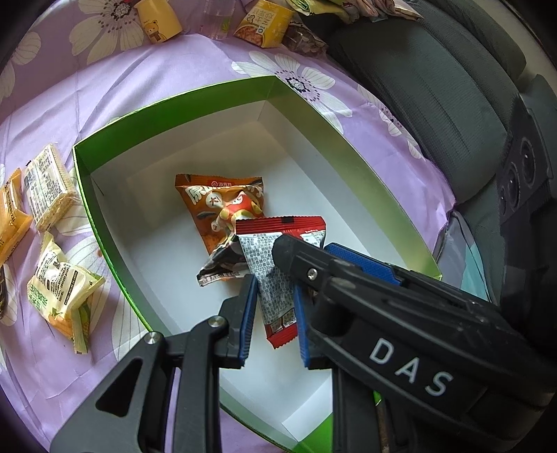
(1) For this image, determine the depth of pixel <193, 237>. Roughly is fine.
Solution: ~7 inches
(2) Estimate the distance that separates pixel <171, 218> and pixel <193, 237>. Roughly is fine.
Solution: ~1 inch
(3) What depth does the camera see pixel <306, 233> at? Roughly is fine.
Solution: ~6 inches
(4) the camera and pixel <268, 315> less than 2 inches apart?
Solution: No
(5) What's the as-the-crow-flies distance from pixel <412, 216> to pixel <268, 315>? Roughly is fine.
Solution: ~13 inches
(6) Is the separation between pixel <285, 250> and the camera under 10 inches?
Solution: Yes
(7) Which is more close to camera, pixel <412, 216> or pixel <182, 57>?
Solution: Pixel <182, 57>
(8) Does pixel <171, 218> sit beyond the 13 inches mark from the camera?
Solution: No
